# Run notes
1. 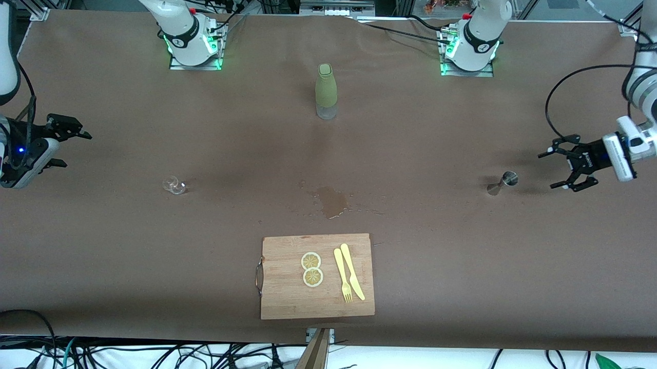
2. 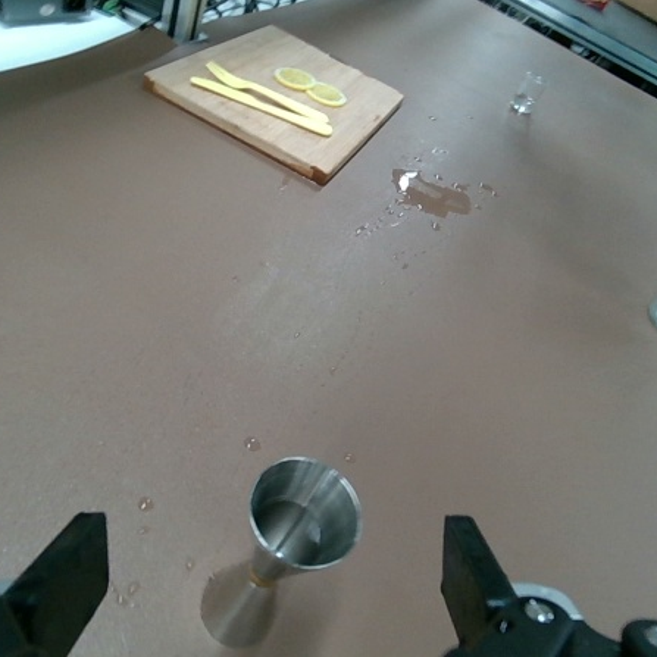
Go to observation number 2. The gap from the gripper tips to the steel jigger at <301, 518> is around 3.8 inches.
